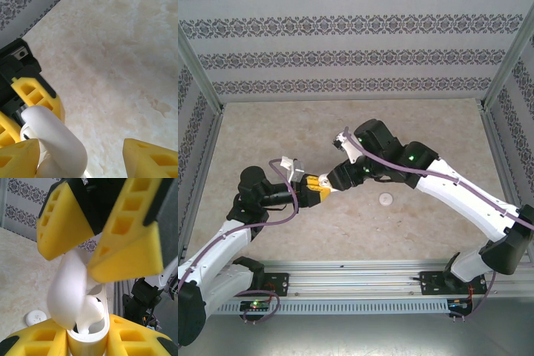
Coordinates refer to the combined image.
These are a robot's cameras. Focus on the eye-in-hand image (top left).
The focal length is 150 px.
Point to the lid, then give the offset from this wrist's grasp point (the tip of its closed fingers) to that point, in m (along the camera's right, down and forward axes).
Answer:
(54, 137), offset (-0.016, -0.007, -0.006)

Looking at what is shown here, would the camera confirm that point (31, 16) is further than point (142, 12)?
Yes

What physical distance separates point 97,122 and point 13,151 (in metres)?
0.31

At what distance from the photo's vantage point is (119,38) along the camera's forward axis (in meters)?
0.43

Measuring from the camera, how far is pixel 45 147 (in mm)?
88

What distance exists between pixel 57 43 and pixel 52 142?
0.46 metres

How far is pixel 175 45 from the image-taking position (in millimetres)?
374

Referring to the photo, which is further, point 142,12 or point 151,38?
point 142,12

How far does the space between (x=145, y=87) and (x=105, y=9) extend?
29.1 cm

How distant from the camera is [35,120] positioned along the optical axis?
3.63 inches

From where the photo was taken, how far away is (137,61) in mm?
389

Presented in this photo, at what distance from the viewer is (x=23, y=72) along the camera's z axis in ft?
0.41

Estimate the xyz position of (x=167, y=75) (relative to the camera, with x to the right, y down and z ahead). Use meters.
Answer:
(0.187, -0.032, 0.357)

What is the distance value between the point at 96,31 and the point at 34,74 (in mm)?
381

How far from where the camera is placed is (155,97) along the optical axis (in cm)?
34.9

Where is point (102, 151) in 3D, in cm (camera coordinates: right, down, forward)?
(3.2, 14.9, 34.5)

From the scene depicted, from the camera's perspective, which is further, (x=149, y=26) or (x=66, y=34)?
(x=66, y=34)

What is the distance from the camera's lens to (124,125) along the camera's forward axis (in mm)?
349
